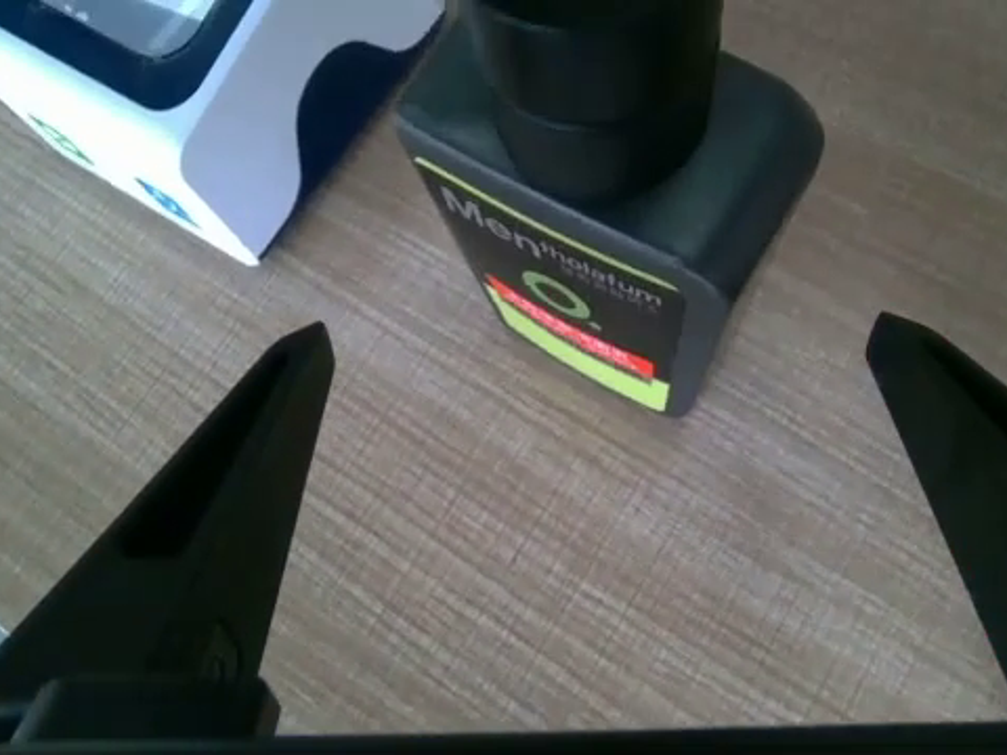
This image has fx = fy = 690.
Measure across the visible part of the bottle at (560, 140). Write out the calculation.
True size ≈ 5.7 cm
Opposite edges: (423, 69), (765, 247)
Size in pixels = √((765 − 423)² + (247 − 69)²) = 386 px
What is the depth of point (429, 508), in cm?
19.2
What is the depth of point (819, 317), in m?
0.194
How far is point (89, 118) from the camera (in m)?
0.175
